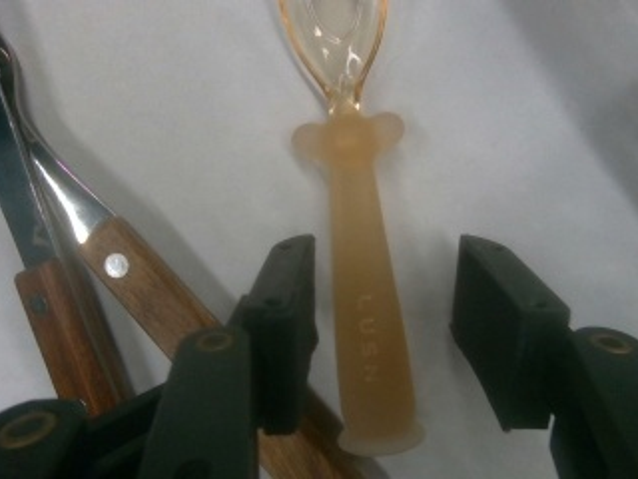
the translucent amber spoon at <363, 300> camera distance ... 10.2 cm
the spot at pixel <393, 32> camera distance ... 11.3 cm
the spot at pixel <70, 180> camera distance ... 11.6 cm
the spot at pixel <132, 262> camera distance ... 10.8 cm
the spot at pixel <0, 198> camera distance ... 11.5 cm
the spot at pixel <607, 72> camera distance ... 10.7 cm
